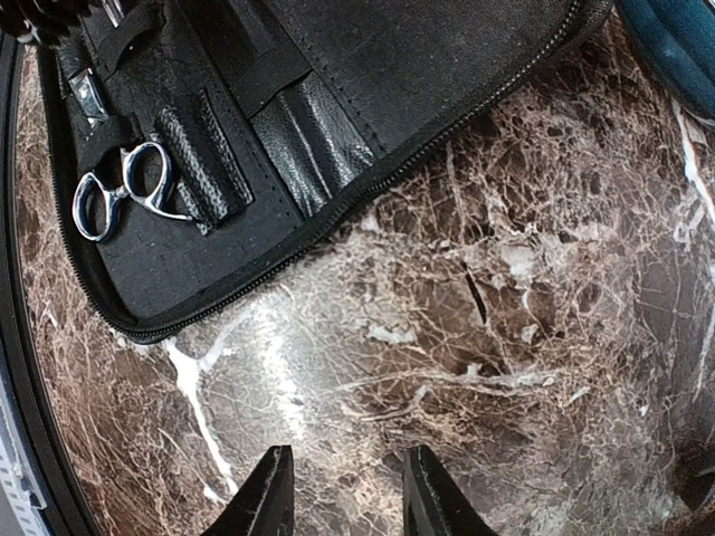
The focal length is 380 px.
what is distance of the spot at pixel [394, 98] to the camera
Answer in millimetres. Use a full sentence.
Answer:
Relative to the camera, the spot at pixel [394, 98] sits at a depth of 105 millimetres.
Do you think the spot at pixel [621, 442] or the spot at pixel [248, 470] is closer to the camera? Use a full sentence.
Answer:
Of the spot at pixel [248, 470] and the spot at pixel [621, 442], the one nearer the lens is the spot at pixel [621, 442].
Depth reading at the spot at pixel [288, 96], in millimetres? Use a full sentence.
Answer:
From the lens, the spot at pixel [288, 96] is about 122 millimetres away.
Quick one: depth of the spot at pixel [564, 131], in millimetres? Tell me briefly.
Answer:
The spot at pixel [564, 131] sits 113 millimetres from the camera.
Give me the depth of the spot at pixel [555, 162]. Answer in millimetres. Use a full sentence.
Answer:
From the lens, the spot at pixel [555, 162] is about 114 millimetres away.
